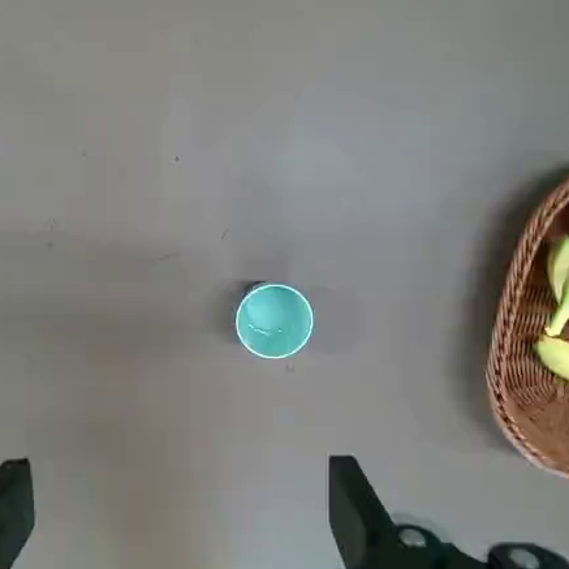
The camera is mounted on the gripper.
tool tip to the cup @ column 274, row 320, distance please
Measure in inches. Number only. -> 16.4
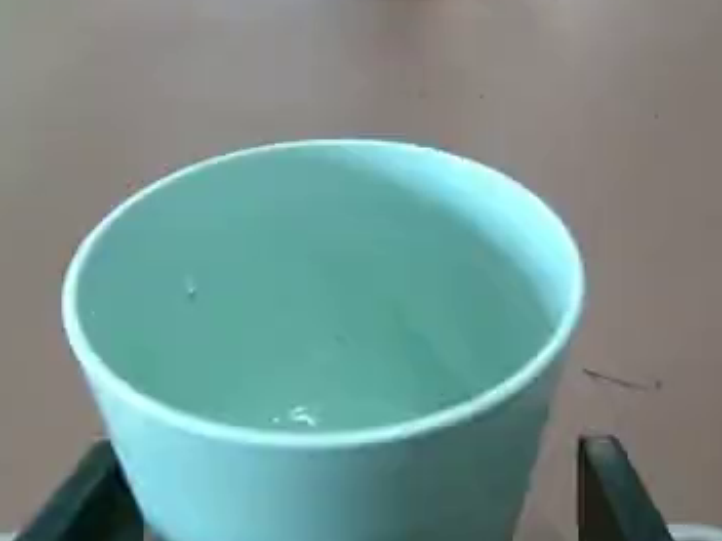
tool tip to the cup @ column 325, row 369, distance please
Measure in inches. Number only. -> 0.7
